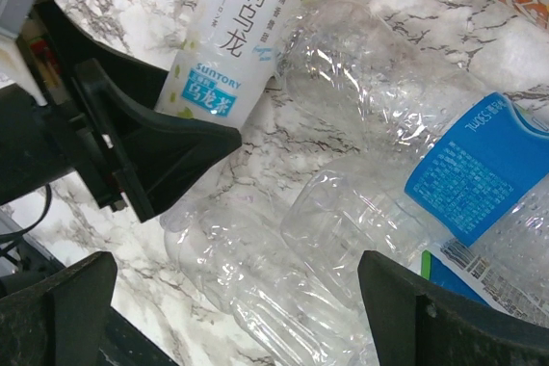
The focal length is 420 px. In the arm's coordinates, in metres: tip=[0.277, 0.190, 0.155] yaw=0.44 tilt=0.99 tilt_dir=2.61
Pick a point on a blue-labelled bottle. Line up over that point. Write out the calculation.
Blue-labelled bottle: at (483, 175)
Where the gripper would land: (342, 229)
Gap right in the image ≈ 0.062 m
Gap up in the image ≈ 0.028 m
Image right, in the arm's axes = (cos(yaw), sin(yaw)) = (cos(0.44), sin(0.44)) = (0.905, 0.426)
Image up, in the arm's axes = (-sin(yaw), cos(yaw)) = (-0.426, 0.905)
Move = gap right × image right + gap up × image up = 0.062 × (0.905, 0.426) + 0.028 × (-0.426, 0.905) = (0.044, 0.052) m
Target = tip + move = (0.277, 0.190) + (0.044, 0.052) = (0.321, 0.242) m
Length of the move = √(0.044² + 0.052²) = 0.068 m
Lined up to begin with (within 0.02 m)? 0.068 ≥ 0.02, so no
